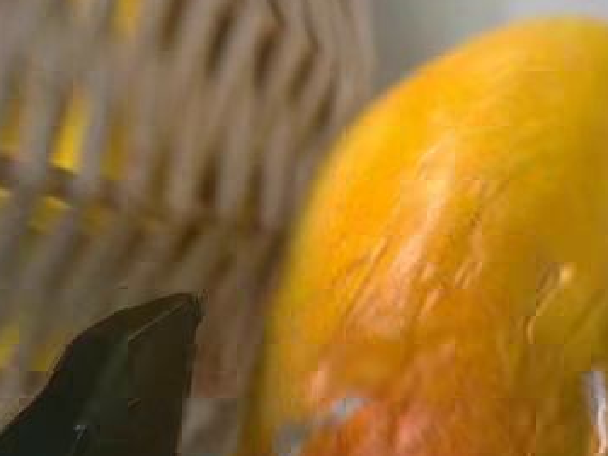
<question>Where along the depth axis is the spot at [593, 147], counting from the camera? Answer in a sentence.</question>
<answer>The distance from the camera to the spot at [593, 147] is 8.0 centimeters.</answer>
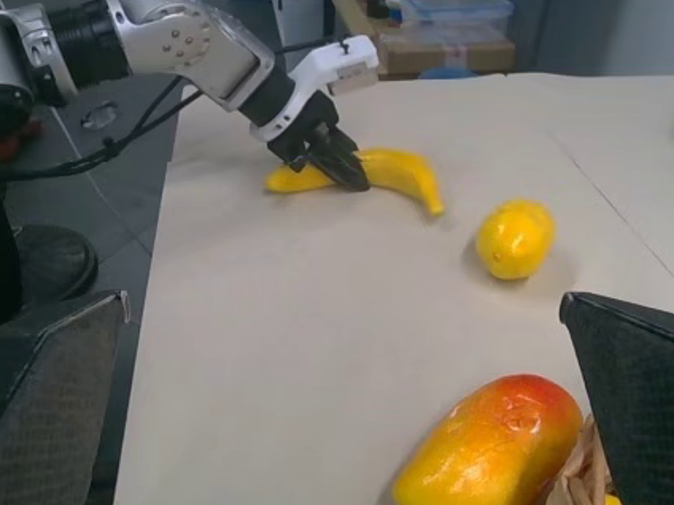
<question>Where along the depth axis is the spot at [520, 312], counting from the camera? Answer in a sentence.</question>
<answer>The distance from the camera to the spot at [520, 312] is 43.9 centimeters.</answer>
